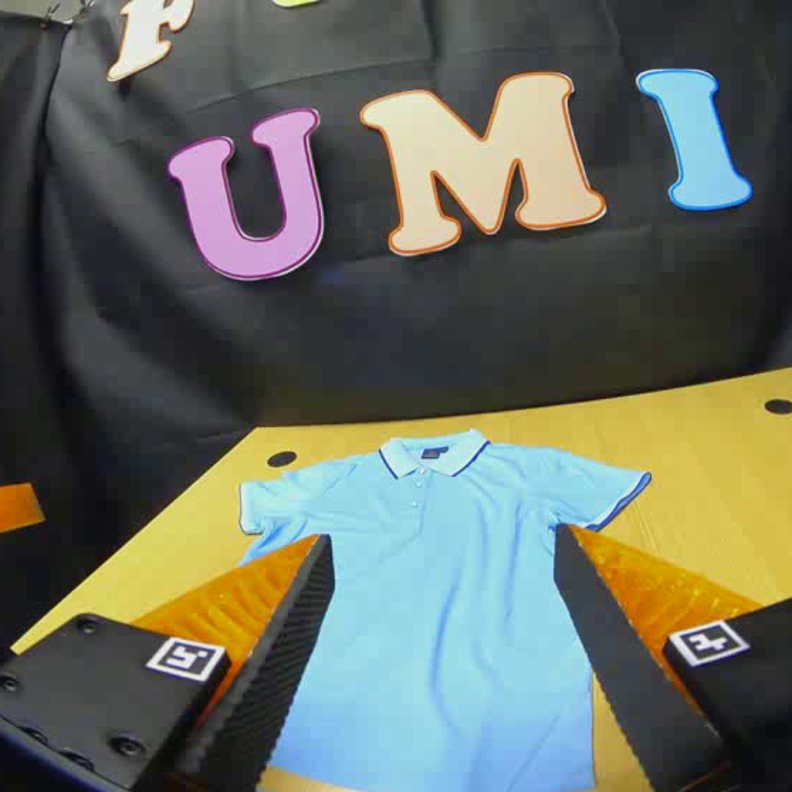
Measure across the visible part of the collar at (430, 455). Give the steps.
Real size: about 15.1 cm
Opposite edges: (384, 460), (479, 451)
Size in the image = sqrt((479 - 384)^2 + (460 - 451)^2) = 95 px
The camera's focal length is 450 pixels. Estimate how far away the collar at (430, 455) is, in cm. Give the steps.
Distance from the camera = focal length * real size / size in the image = 450 * 15.1 / 95 = 71.5 cm
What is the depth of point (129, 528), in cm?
79.3
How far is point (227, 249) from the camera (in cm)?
72.2
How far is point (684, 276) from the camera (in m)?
0.70
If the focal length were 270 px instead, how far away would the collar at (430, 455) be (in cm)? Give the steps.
Distance from the camera = focal length * real size / size in the image = 270 * 15.1 / 95 = 42.9 cm
